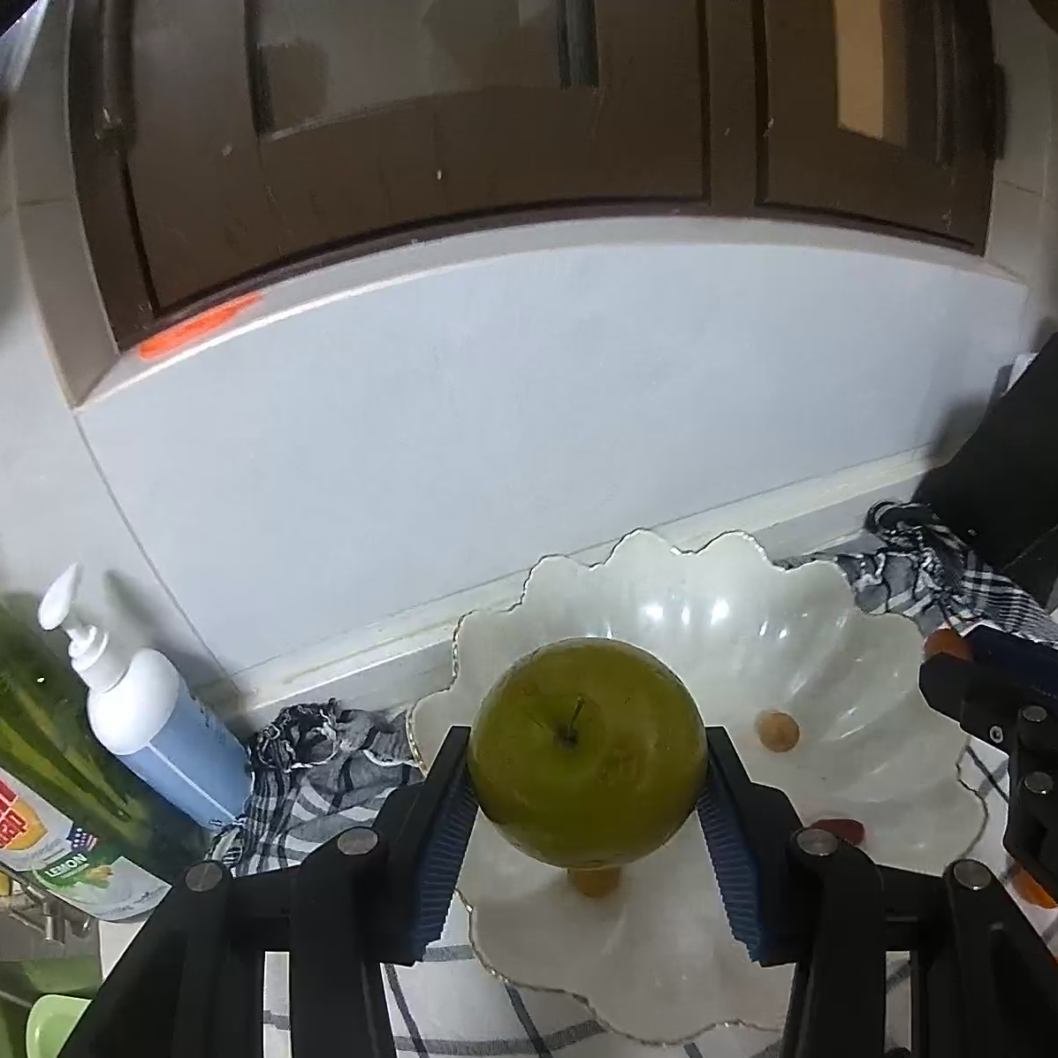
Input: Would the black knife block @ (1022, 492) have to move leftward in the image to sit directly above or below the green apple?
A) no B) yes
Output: B
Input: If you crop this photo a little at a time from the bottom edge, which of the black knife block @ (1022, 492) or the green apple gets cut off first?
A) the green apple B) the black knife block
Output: A
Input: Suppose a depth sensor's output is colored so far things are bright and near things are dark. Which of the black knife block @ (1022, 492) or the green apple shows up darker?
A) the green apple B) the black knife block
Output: A
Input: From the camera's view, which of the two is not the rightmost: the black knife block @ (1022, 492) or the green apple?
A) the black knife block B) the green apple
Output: B
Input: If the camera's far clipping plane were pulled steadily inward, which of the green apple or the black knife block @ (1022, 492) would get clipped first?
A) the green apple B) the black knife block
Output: B
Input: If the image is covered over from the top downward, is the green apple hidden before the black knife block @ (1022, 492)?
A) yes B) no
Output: B
